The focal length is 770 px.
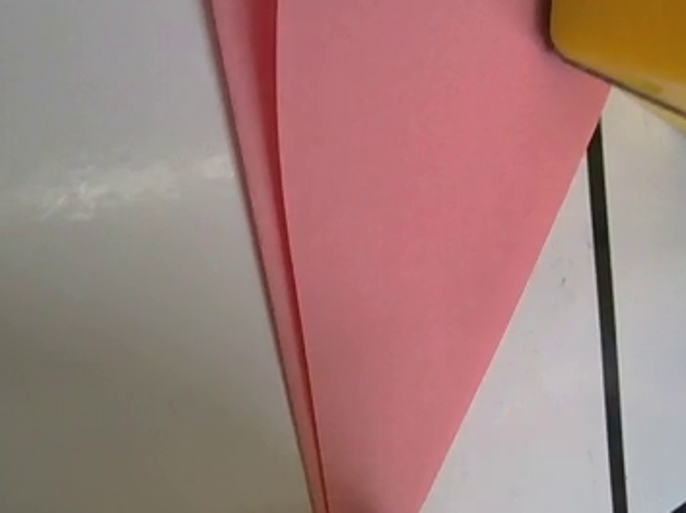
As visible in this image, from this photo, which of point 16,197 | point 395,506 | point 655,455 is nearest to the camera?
point 16,197

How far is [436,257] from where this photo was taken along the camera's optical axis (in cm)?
9.6

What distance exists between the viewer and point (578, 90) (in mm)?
108

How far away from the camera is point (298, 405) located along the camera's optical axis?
0.086m

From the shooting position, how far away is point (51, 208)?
2.76 inches

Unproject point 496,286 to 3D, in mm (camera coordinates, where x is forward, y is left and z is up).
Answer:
(102, -20, -4)

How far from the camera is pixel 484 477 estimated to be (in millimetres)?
103

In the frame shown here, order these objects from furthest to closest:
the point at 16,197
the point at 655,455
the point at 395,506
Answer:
the point at 655,455
the point at 395,506
the point at 16,197

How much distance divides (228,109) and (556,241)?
2.08 inches

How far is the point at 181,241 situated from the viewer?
7.7 centimetres

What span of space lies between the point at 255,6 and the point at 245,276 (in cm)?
2.7

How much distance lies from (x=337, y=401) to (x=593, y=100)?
0.058m

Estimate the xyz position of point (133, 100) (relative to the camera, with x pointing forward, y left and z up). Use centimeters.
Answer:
(7.4, 1.9, 1.4)

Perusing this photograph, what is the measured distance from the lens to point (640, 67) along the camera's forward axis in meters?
0.091

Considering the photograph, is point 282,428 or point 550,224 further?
point 550,224

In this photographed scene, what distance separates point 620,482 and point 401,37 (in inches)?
3.14

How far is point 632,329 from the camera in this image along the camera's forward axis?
12.1 cm

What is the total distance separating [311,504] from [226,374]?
0.020 metres

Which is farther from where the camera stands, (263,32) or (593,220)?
(593,220)

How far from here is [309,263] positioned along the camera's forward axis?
86mm

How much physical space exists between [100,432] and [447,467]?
4.6 cm

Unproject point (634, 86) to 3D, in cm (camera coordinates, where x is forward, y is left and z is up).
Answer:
(10.3, -3.9, 2.3)
